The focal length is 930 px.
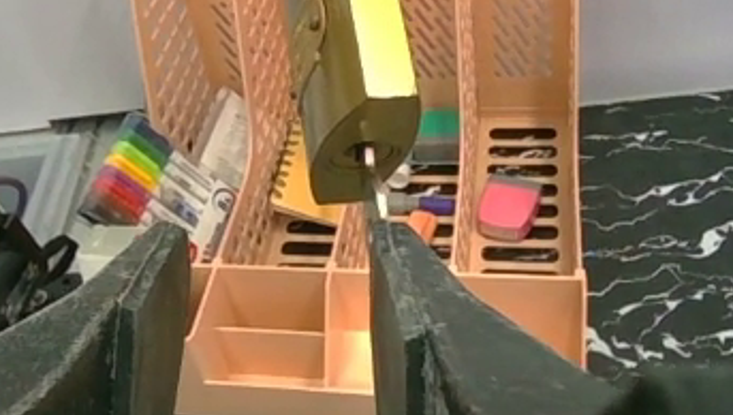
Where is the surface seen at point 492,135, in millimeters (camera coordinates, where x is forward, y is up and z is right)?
(815, 64, 109)

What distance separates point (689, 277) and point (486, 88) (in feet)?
0.762

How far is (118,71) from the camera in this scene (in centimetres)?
86.7

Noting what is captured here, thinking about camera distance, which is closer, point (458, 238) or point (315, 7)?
point (315, 7)

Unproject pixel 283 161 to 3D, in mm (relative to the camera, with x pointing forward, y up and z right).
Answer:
(774, 39, -71)

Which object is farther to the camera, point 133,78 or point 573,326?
point 133,78

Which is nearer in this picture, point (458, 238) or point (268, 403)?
point (268, 403)

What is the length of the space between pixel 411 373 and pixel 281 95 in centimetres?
68.7

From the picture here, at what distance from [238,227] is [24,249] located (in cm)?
15.5

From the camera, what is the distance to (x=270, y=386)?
61.7cm

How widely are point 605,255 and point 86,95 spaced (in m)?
0.506

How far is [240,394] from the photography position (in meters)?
0.627

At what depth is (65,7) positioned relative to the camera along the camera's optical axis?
0.815 meters

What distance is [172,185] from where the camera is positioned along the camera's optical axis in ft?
2.283

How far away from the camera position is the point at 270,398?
0.624 m

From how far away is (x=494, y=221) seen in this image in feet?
2.375

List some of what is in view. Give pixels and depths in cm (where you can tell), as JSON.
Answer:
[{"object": "small silver key", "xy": [377, 191]}, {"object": "padlock", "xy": [353, 45], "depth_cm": 15.0}]

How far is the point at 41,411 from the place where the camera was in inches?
2.94
